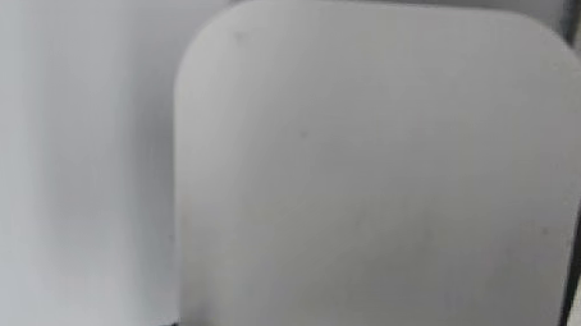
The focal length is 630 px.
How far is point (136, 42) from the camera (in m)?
0.119
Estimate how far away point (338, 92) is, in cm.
8.8
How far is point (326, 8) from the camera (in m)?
0.086
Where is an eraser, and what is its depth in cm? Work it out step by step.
Position in the image: (375, 281)
Edges: (177, 255), (570, 255)
Size in pixels = 570 - 177 = 393 px
Actual size ≈ 6.0 cm
Distance from the camera = focal length * actual size / size in pixels = 630 * 6.0 / 393 = 9.6 cm
